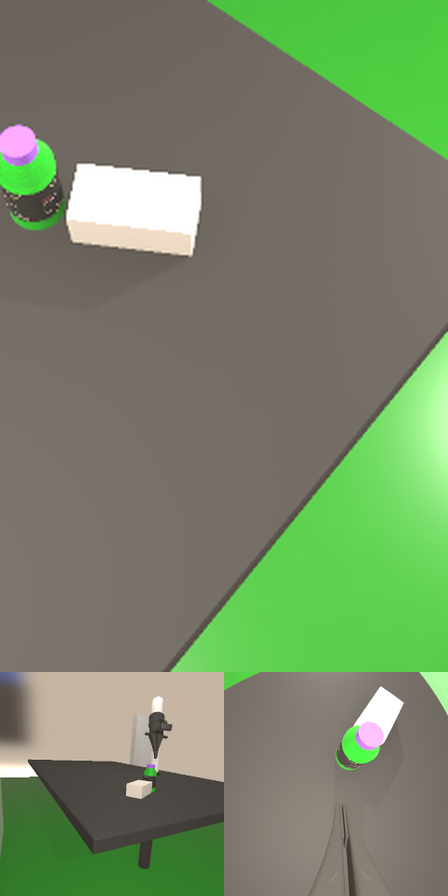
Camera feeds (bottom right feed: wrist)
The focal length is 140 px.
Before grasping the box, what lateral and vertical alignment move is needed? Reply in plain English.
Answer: Needs 3.1 inches right and 2.9 inches up to point at the box.
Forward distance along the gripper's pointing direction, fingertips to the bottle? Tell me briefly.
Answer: 2.6 inches or so.
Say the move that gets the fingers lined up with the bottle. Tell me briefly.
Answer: Approximately 0.9 inches right and 1.3 inches up.
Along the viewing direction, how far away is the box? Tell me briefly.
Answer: 8.7 inches or so.
